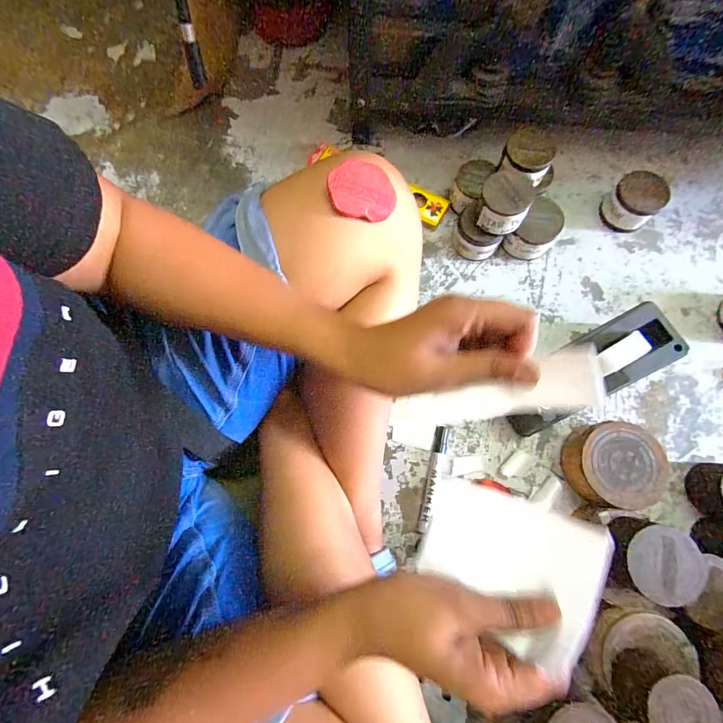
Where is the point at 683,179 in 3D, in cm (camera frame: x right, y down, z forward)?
(50.7, -28.6, 60.0)

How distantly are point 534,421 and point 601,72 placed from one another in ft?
1.60

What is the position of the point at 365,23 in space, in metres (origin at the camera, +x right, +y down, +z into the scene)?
(0.006, -0.506, 0.572)

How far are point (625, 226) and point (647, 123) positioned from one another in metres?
0.17

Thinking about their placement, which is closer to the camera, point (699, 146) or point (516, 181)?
point (516, 181)

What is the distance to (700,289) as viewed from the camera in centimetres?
55.8

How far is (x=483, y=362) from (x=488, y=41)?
0.54 metres

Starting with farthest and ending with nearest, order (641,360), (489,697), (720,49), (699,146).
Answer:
1. (699,146)
2. (720,49)
3. (641,360)
4. (489,697)

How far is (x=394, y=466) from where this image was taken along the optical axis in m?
0.51

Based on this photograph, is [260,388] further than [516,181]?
No

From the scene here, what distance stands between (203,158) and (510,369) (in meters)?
0.65

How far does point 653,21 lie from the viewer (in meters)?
0.47

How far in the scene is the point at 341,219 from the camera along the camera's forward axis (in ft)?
1.09

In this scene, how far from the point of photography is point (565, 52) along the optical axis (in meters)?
0.51

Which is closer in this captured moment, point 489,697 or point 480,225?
point 489,697

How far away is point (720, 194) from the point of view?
0.59 m

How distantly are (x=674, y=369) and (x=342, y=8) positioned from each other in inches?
28.00

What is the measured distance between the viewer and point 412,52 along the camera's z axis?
574 mm

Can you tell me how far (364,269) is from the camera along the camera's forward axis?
35.3 centimetres

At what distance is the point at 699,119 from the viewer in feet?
1.84

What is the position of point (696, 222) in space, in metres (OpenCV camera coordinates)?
(0.512, -0.212, 0.582)

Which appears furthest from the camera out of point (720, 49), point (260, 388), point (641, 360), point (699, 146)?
point (699, 146)

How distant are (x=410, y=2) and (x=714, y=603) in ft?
2.70
